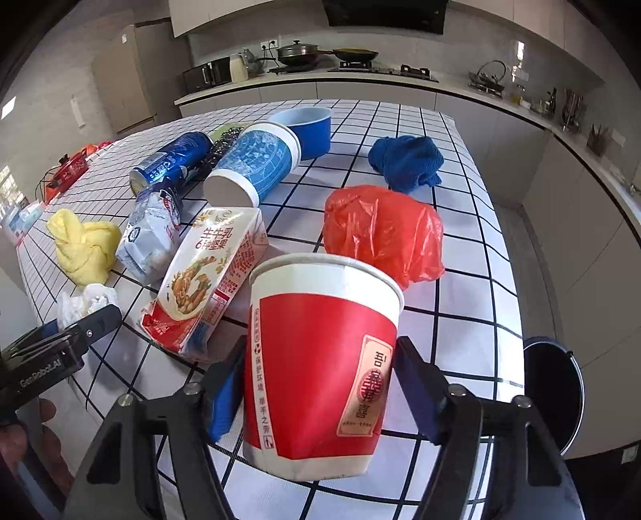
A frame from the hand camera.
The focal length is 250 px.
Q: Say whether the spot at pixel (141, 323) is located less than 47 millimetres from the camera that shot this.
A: No.
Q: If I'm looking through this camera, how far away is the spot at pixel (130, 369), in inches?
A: 4.9 inches from the camera.
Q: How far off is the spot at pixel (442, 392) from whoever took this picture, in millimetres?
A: Depth: 70 millimetres.
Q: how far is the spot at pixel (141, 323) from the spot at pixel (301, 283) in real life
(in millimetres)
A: Roughly 101 millimetres in a straight line.
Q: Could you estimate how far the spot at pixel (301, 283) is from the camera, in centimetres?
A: Roughly 8.8 centimetres.
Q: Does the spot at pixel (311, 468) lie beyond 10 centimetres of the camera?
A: No.
